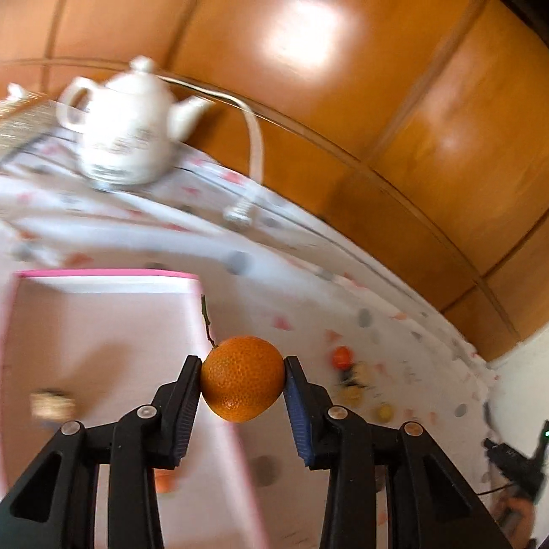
**Before I do anything, I need to know how wide the orange fruit at (241, 372) is. Report lengths in centimetres.**
approximately 3.7 cm

**Estimate how far from the lens the white teapot-style kettle is. Report lengths in centimetres.**
approximately 26.8 cm

**Camera-wise, the small red tomato at (342, 357) or the orange fruit at (241, 372), which is closer?**
the orange fruit

